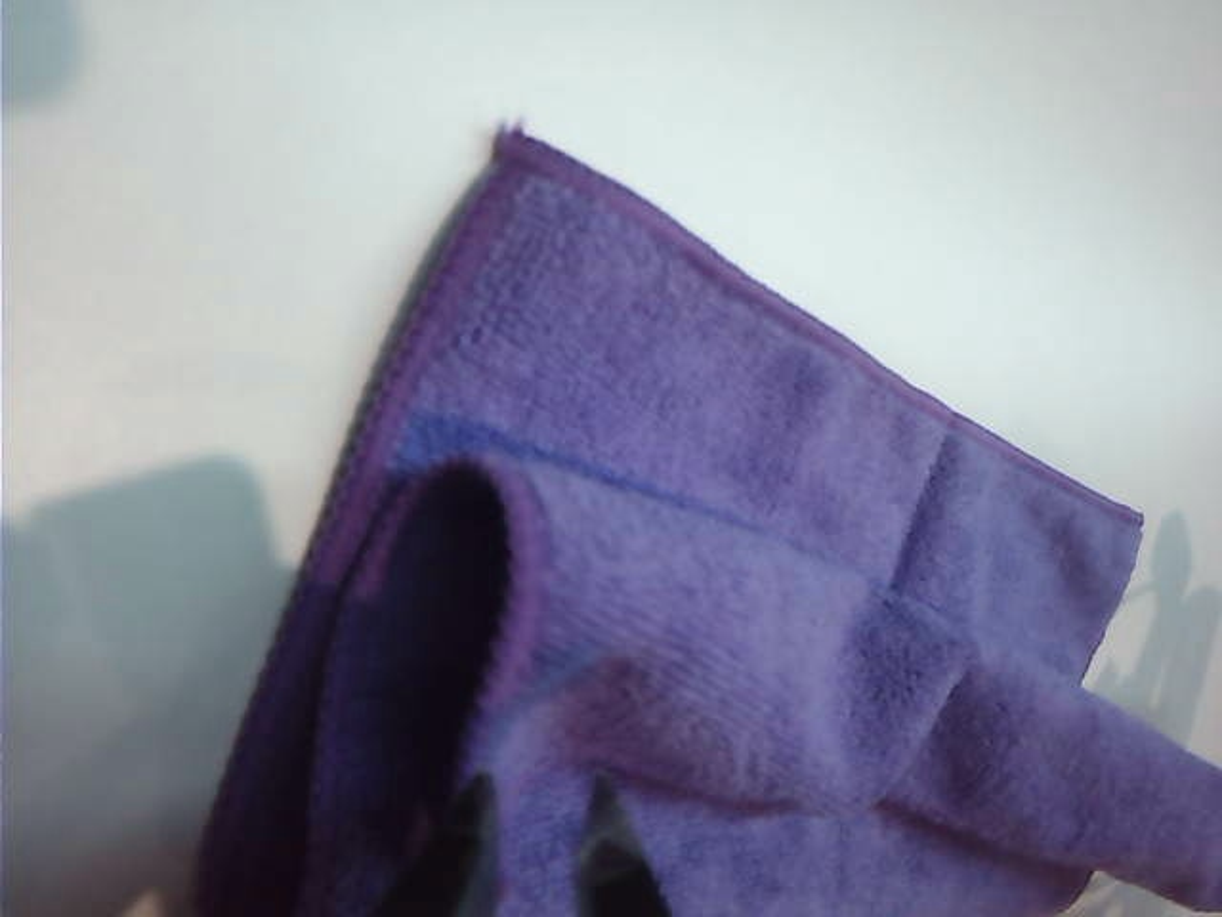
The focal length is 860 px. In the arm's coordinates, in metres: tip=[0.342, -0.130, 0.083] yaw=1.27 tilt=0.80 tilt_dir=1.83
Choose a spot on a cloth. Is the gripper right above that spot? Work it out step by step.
Cloth: pixel (726, 631)
Going straight down, the gripper lands at: (348, 676)
Gap right in the picture ~ 0.065 m
Gap up in the picture ~ -0.001 m
Picture right, in the arm's axes = (cos(yaw), sin(yaw)) = (cos(1.27), sin(1.27)) = (0.296, 0.955)
Picture up, in the arm's axes = (-sin(yaw), cos(yaw)) = (-0.955, 0.296)
Move = gap right * picture right + gap up * picture up = 0.065 * (0.296, 0.955) + (-0.001) * (-0.955, 0.296) = (0.020, 0.062) m
Goal = tip + move = (0.342, -0.130) + (0.020, 0.062) = (0.362, -0.068) m
Length of the move = sqrt(0.020**2 + 0.062**2) = 0.065 m
Lined up (within 0.02 m)? 0.065 >= 0.02, so no
